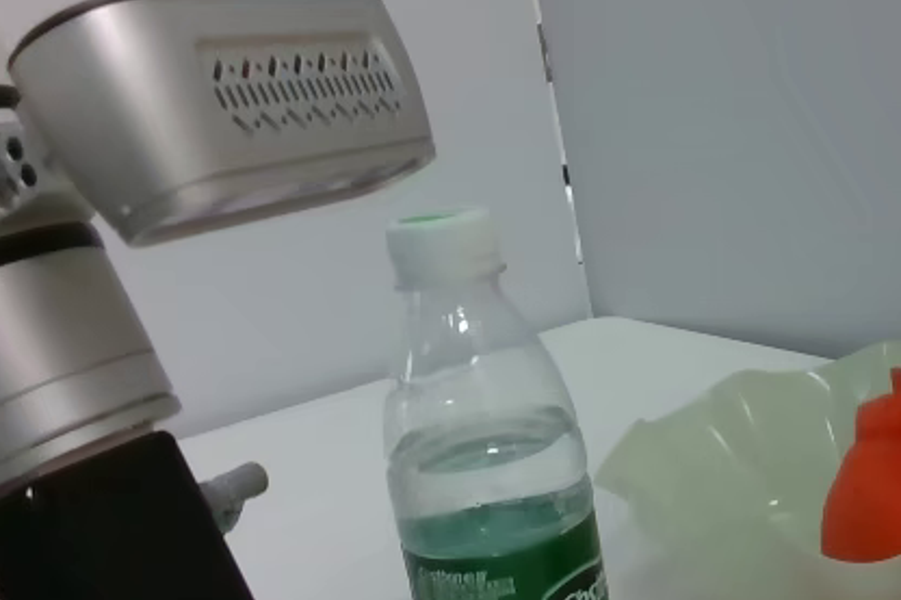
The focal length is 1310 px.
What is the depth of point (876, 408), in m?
0.48
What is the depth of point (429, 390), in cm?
38.5
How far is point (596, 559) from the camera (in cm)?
40.2
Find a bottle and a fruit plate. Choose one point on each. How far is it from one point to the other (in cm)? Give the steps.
Bottle: at (490, 492), depth ≈ 38.0 cm
Fruit plate: at (726, 477), depth ≈ 57.2 cm
Offset in the image plane ≈ 8.3 cm
Depth offset = 57.2 − 38.0 = 19.2 cm
Distance = √(offset in the image plane² + depth offset²) = √(8.3² + 19.2²) = 20.9 cm
